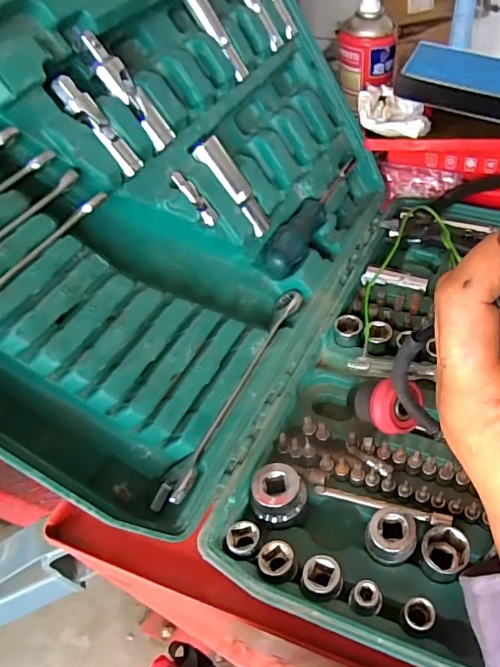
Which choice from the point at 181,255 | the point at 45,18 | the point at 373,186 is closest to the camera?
the point at 45,18

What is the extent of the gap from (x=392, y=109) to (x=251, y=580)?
468 mm

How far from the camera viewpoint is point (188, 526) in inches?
11.99

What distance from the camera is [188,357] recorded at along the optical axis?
354 millimetres

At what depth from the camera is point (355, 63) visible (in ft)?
1.92

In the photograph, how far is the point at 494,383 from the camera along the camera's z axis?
0.16 metres

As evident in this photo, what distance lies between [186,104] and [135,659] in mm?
1312

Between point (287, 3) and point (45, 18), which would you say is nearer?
point (45, 18)

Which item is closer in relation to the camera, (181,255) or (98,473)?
(98,473)

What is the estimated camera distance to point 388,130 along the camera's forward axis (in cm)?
49.0

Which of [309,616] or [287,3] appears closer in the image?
[309,616]

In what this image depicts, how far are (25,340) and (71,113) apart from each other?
0.14m

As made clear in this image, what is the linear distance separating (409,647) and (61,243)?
1.014 ft

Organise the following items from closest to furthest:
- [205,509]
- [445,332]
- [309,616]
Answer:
[445,332], [309,616], [205,509]

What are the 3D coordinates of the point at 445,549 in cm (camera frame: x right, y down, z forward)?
(13.5, 15.0, 28.4)

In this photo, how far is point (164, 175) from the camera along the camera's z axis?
377mm

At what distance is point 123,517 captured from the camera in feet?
0.93

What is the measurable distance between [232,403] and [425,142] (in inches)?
12.64

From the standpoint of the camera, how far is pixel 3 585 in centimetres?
93.6

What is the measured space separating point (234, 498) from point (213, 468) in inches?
1.05

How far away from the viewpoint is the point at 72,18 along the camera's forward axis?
0.35 metres

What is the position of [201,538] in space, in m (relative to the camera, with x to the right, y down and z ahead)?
(-0.031, 0.136, 0.298)

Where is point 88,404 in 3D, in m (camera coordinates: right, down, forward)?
(-0.097, 0.049, 0.315)
